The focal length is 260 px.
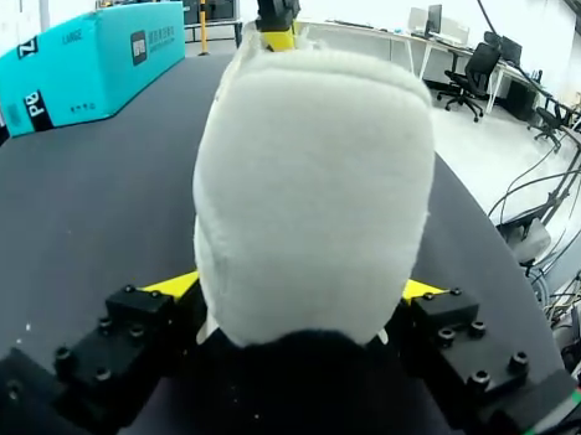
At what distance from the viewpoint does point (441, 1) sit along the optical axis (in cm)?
202.4

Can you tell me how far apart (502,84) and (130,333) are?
14.706 ft

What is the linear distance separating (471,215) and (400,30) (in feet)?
9.955

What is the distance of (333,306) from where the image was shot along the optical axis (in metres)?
0.066

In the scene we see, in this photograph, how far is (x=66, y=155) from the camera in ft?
0.719

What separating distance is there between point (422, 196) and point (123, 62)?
420mm

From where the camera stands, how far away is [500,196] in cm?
137.2

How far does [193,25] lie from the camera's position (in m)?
1.945

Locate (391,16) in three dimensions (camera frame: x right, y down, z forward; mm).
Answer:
(1235, -2354, 2263)

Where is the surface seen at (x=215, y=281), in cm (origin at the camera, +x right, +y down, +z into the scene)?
(-2.0, 1.8, 6.7)

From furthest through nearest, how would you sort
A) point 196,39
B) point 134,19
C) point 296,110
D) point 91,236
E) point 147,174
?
point 196,39
point 134,19
point 147,174
point 91,236
point 296,110

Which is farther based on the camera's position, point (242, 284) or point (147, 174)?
point (147, 174)

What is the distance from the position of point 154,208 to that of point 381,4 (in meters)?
3.360

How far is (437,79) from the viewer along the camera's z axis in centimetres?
274.5

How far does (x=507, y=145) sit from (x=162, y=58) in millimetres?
2997

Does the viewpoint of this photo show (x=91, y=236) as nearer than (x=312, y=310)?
No

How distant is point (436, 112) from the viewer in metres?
2.305

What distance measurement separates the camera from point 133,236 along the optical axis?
155 millimetres

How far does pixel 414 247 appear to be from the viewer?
0.061 metres

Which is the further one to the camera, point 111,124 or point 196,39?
point 196,39

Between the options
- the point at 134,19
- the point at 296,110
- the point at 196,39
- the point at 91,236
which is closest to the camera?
the point at 296,110

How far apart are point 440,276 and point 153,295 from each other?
15.7 centimetres

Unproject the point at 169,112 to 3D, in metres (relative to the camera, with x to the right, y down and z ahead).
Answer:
(-0.158, -0.133, 0.293)
